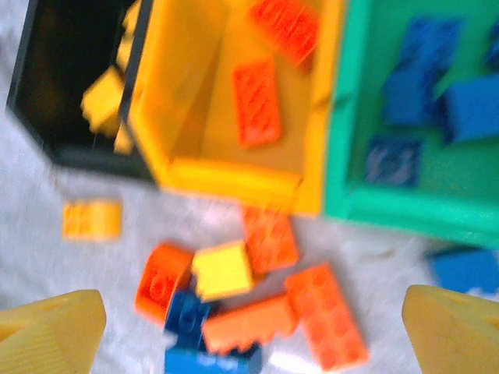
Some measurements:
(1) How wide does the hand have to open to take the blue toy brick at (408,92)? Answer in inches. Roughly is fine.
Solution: 1 inch
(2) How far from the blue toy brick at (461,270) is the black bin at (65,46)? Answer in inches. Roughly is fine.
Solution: 13 inches
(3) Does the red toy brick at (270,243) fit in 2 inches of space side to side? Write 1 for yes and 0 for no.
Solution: 1
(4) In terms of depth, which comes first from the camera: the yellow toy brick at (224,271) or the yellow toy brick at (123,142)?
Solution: the yellow toy brick at (224,271)
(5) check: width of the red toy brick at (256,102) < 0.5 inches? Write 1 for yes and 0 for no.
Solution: 0
